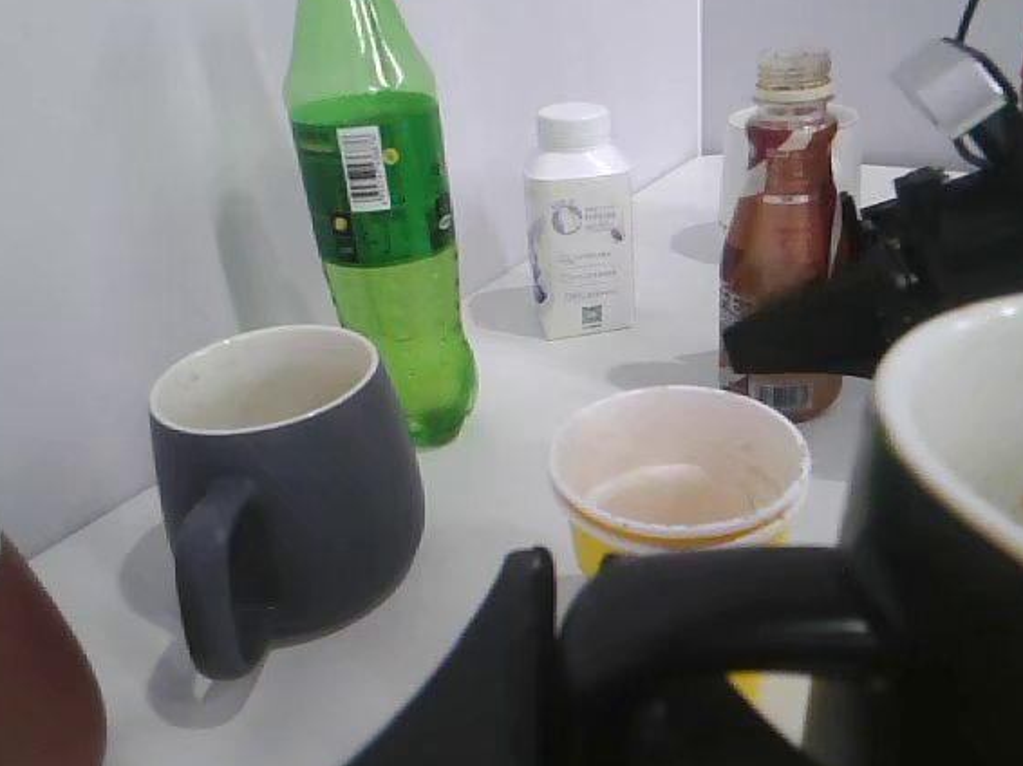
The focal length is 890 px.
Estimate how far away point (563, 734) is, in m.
0.08
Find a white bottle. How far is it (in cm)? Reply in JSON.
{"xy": [579, 192], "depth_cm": 46.1}
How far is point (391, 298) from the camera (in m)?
0.38
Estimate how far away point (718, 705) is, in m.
0.08
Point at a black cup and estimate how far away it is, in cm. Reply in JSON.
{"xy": [960, 635], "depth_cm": 7.0}
